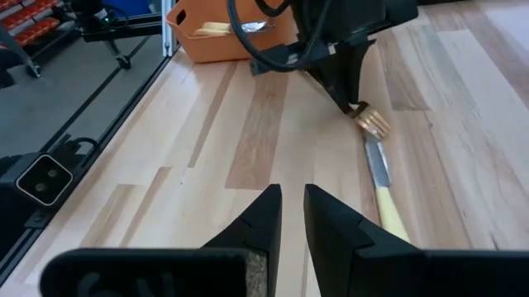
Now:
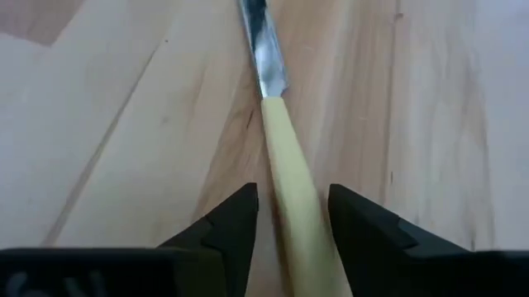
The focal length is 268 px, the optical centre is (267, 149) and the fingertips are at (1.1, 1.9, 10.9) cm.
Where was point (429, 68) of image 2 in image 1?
[462, 149]
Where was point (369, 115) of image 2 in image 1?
[436, 183]
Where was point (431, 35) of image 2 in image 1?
[455, 130]
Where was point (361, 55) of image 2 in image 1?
[417, 152]
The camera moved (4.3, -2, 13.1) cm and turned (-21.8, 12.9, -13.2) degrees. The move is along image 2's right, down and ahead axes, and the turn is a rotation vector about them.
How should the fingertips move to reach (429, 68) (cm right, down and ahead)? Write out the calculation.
Match in image 1: (462, 149)
Lens distortion: small
Without the rotation = (462, 149) rotated by (21.8, -12.9, 13.2) degrees = (394, 85)
Shift in x = 394 - 429 = -35 px
Pixels from centre = 394 - 267 = 127 px
Depth = (focal length * move right - pixels from centre * move ahead) / shift = (268 * 4.3 - 127 * 13.1) / (-35) = (1152.4 - 1663.7) / (-35) = -511.3 / (-35) = 14.6 cm
Right of the camera = (x - centre x) * depth / focal length = (429 - 267) * 14.6 / 268 = 8.8 cm
Down from the camera = (y - centre y) * depth / focal length = (68 - 149) * 14.6 / 268 = -4.4 cm
Offset = (right, down, depth) - fingertips = (8.8, -4.4, 14.6) - (1.1, 1.9, 10.9) = (7.7, -6.3, 3.7) cm
Between the fingers? no
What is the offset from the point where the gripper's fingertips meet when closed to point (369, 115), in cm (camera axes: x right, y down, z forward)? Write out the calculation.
Match in image 1: (436, 183)
Lens distortion: small
Without the rotation = (436, 183) rotated by (21.8, -12.9, 13.2) degrees = (362, 110)
Shift in x = 362 - 369 = -7 px, too small to triangulate
Depth by eye ≈ 13.4 cm
Right of the camera = (x - centre x) * depth / focal length = (369 - 267) * 13.4 / 268 = 5.1 cm
Down from the camera = (y - centre y) * depth / focal length = (115 - 149) * 13.4 / 268 = -1.7 cm
Offset = (right, down, depth) - fingertips = (5.1, -1.7, 13.4) - (1.1, 1.9, 10.9) = (4.0, -3.6, 2.5) cm
Between the fingers? no
